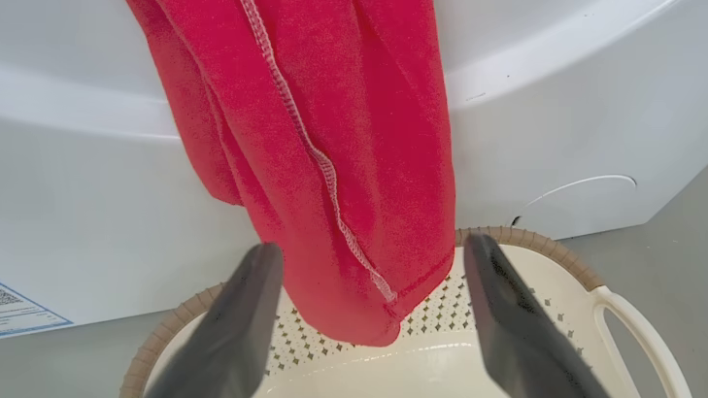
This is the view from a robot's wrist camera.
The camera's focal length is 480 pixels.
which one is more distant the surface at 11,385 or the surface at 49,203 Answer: The surface at 11,385
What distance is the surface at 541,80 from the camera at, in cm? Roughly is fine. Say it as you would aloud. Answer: Twenty-three centimetres
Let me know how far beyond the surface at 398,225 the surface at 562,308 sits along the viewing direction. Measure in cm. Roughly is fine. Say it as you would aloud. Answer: Nine centimetres
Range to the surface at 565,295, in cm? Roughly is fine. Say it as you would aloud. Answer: Thirty centimetres
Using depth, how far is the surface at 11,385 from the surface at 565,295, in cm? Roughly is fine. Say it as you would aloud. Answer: Forty-two centimetres
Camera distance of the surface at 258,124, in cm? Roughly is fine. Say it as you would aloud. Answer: Seventeen centimetres
